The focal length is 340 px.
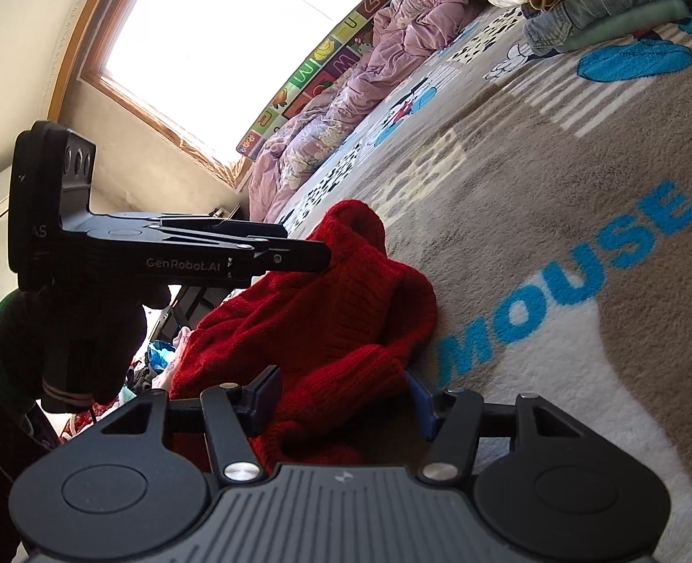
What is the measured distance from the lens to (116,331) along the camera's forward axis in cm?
16.0

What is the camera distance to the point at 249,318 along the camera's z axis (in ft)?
0.757

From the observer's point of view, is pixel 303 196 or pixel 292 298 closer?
pixel 292 298

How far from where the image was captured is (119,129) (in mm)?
1791

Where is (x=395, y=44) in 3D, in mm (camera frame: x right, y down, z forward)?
(215, -1008, 1175)

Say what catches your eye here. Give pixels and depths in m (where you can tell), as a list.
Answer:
- sweater (328, 323): 0.201 m
- window (219, 46)

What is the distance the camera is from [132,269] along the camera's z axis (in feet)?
0.438

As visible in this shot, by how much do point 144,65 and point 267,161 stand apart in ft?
3.766

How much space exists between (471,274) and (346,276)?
0.241 feet

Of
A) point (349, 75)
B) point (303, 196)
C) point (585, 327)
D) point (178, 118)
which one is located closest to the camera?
point (585, 327)

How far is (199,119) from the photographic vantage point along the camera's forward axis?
1.775 metres

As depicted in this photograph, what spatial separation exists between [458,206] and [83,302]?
25.7 centimetres

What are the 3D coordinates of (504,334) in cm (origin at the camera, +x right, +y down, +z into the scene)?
(7.2, 2.3, 14.0)

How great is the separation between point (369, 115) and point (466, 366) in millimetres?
1286

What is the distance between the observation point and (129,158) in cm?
193.2

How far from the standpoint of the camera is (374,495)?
0.049 metres

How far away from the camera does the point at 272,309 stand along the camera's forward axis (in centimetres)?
22.5

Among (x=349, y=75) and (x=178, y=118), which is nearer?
(x=349, y=75)
